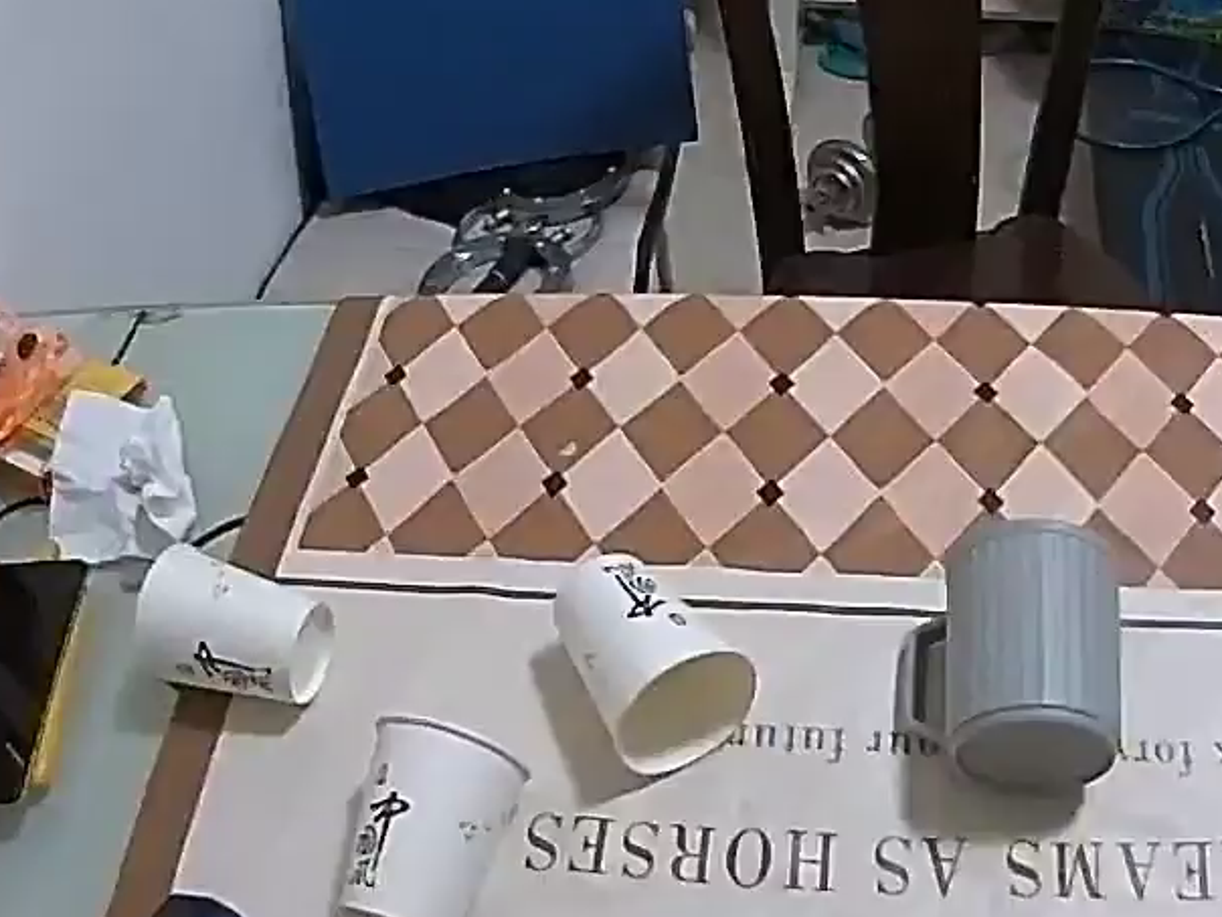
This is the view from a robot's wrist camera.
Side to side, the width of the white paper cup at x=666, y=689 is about 5.9 centimetres.
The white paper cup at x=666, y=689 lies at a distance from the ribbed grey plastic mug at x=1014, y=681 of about 15.5 centimetres.
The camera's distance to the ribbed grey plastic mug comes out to 52.1 centimetres.
